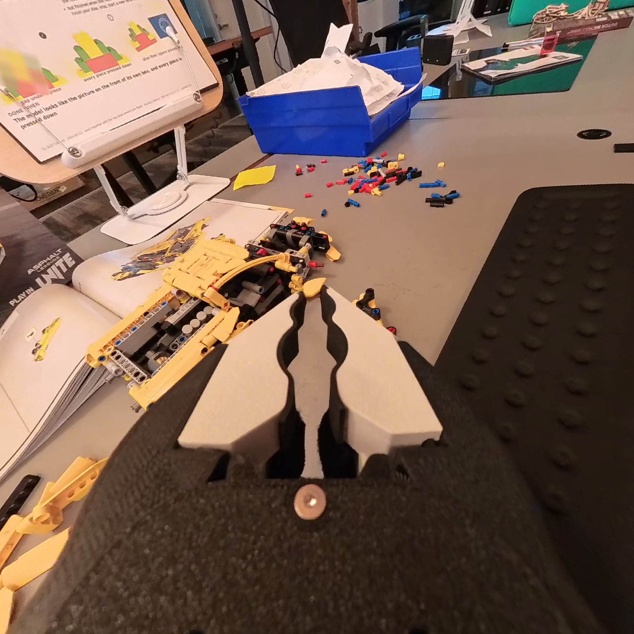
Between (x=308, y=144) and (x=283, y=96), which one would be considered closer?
(x=283, y=96)

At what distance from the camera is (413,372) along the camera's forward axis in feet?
0.273

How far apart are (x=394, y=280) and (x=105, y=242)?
50.0 cm

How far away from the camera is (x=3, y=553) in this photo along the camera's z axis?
173 mm

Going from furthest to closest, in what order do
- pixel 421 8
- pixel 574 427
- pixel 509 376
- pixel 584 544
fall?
pixel 421 8 > pixel 509 376 > pixel 574 427 > pixel 584 544

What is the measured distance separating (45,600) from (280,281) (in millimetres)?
242

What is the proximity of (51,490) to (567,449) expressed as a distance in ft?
1.041

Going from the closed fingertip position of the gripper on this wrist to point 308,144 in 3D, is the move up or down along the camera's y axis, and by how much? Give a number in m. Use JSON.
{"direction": "up", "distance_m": 0.318}

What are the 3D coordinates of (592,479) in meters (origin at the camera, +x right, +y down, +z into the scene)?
(0.127, 0.075, 0.123)

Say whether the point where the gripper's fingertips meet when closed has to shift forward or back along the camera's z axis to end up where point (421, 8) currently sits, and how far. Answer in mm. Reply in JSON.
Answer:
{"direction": "forward", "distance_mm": 4314}

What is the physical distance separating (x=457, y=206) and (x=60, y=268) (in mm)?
545

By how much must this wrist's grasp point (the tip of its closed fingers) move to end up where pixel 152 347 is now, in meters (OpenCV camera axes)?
(-0.154, 0.043, 0.097)

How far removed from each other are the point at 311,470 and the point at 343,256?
21.8cm

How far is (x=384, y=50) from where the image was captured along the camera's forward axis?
3.576m

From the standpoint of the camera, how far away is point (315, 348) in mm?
233

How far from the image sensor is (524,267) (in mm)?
215

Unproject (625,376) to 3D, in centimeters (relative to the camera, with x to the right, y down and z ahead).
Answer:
(17.0, 3.3, 14.6)

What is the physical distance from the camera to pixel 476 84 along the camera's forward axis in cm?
59.2

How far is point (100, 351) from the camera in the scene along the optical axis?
221mm

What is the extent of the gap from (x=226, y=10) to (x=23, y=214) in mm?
4925

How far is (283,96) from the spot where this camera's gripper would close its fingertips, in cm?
48.3

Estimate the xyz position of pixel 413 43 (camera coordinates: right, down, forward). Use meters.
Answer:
(0.317, -0.902, 0.877)

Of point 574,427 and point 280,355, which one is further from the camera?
point 574,427

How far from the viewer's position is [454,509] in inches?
1.92

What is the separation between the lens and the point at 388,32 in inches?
47.01

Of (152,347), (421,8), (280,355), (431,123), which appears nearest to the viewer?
(280,355)
